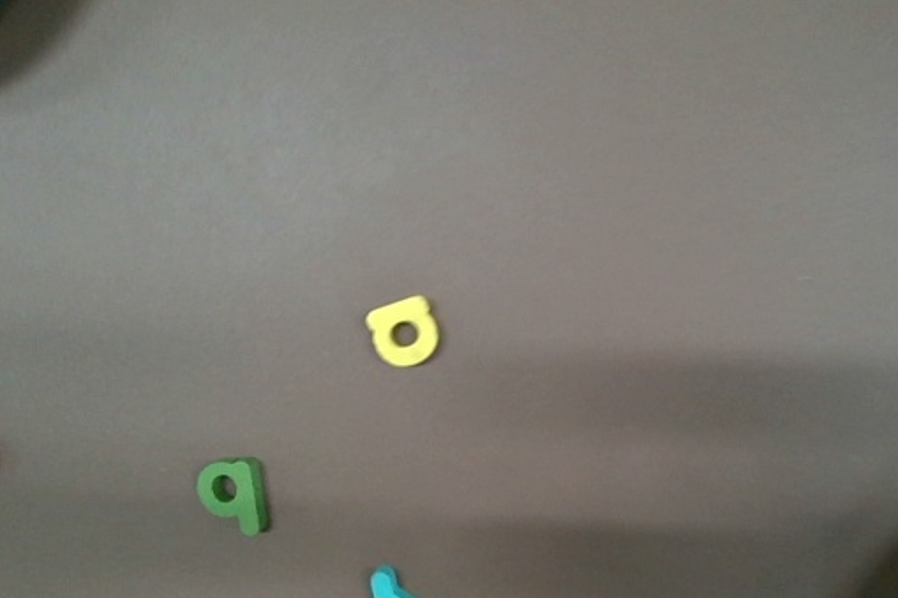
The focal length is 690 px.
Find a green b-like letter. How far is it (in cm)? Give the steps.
Position in the image: (231, 484)
Endpoints: (202, 502), (263, 494)
Apparent size = sqrt((263 - 202)^2 + (502 - 494)^2) = 62 px
True size ≈ 2.6 cm
Depth = focal length * true size / apparent size = 690 * 2.6 / 62 = 28.9 cm
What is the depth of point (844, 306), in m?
0.264
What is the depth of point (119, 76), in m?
0.263
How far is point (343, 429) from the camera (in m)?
0.282
